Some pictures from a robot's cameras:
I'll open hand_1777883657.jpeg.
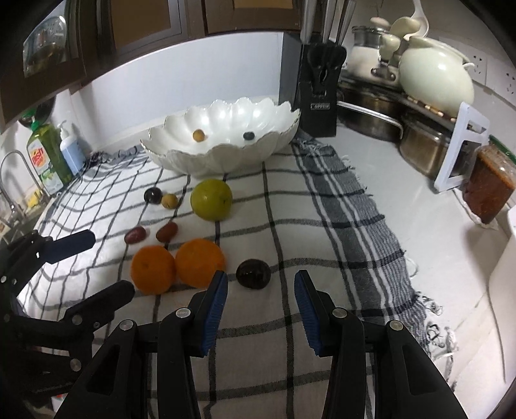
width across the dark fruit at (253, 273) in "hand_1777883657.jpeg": 3cm
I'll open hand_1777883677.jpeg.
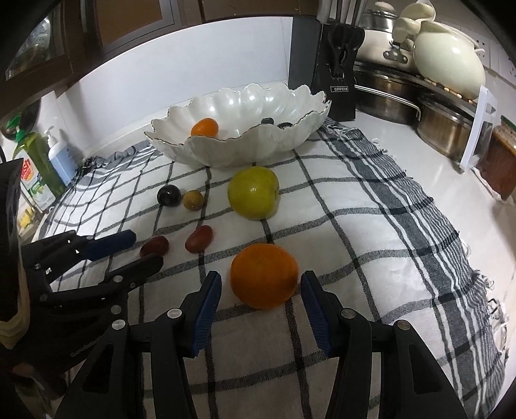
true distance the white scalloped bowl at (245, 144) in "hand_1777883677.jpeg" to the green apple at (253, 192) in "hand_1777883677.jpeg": 6cm
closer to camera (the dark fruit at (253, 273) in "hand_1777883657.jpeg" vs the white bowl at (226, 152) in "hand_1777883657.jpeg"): The dark fruit
